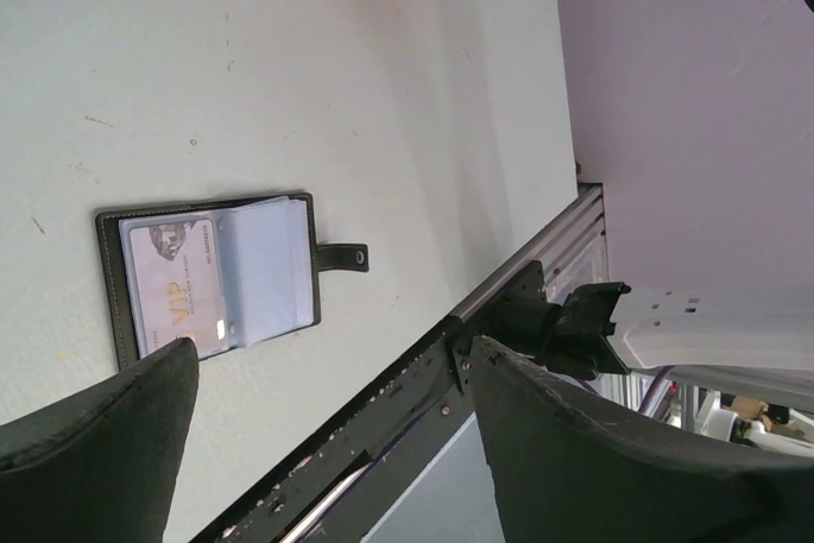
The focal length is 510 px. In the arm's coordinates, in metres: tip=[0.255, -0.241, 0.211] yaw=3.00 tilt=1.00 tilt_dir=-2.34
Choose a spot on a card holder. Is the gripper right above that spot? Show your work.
Card holder: at (214, 264)
Where the gripper would land: (103, 285)
Gap right in the picture ≈ 0.068 m
Gap up in the picture ≈ 0.009 m
Picture right, in the arm's axes = (cos(yaw), sin(yaw)) = (cos(3.00), sin(3.00)) = (-0.990, 0.141)
Picture up, in the arm's axes = (-sin(yaw), cos(yaw)) = (-0.141, -0.990)
Move = gap right · picture right + gap up · picture up = 0.068 · (-0.990, 0.141) + 0.009 · (-0.141, -0.990) = (-0.069, 0.001) m
New position = tip + move = (0.255, -0.241) + (-0.069, 0.001) = (0.186, -0.240) m
Distance to move = √((-0.069)² + 0.001²) = 0.069 m
Lined up (within 0.02 m)? 0.069 ≥ 0.02, so no
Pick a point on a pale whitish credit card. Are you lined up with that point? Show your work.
Pale whitish credit card: at (176, 264)
Where the gripper would land: (103, 285)
Gap right in the picture ≈ 0.043 m
Gap up in the picture ≈ 0.010 m
Picture right, in the arm's axes = (cos(yaw), sin(yaw)) = (cos(3.00), sin(3.00)) = (-0.990, 0.141)
Picture up, in the arm's axes = (-sin(yaw), cos(yaw)) = (-0.141, -0.990)
Move = gap right · picture right + gap up · picture up = 0.043 · (-0.990, 0.141) + 0.010 · (-0.141, -0.990) = (-0.044, -0.004) m
New position = tip + move = (0.255, -0.241) + (-0.044, -0.004) = (0.211, -0.245) m
Distance to move = √((-0.044)² + (-0.004)²) = 0.044 m
Lined up (within 0.02 m)? 0.044 ≥ 0.02, so no
